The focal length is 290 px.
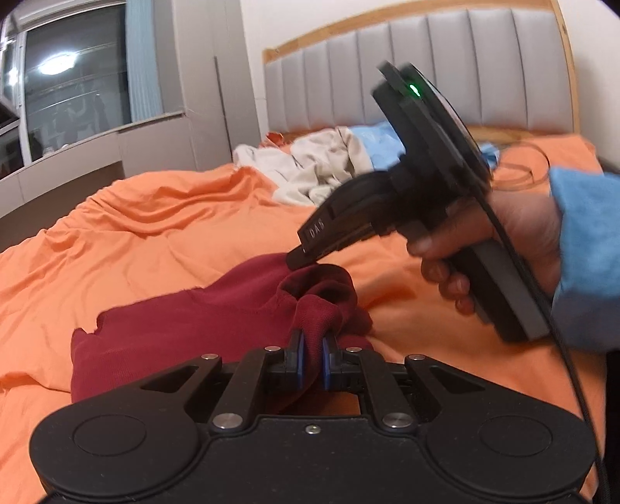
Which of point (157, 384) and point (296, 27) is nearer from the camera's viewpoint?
point (157, 384)

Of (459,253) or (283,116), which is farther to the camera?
(283,116)

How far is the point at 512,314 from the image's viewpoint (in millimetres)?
146

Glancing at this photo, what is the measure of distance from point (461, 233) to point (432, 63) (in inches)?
38.47

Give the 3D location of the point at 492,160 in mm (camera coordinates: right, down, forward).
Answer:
(479, -290, 637)

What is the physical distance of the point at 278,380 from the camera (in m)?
0.10

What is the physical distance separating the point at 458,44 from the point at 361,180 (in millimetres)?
968

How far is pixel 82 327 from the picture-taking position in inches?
13.08

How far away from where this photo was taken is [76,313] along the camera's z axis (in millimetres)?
364

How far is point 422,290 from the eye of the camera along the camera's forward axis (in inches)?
11.72

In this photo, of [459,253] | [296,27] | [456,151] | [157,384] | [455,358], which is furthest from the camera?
[296,27]

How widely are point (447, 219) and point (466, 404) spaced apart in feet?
0.37

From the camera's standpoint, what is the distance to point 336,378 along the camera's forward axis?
0.325 ft

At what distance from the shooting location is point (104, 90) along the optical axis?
166.2 cm

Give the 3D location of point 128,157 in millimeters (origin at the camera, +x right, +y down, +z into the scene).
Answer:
(-1105, -660, 1375)

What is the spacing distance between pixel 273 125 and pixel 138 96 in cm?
122.3

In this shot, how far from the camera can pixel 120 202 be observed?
27.06 inches

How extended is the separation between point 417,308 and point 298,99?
1304 millimetres

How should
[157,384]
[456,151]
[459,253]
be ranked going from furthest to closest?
[459,253] → [456,151] → [157,384]

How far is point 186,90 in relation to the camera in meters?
1.49

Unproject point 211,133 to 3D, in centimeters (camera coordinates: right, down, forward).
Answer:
(-69.3, -90.1, 171.4)

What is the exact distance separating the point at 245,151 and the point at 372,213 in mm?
945

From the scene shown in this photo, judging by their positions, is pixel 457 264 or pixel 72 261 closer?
pixel 457 264
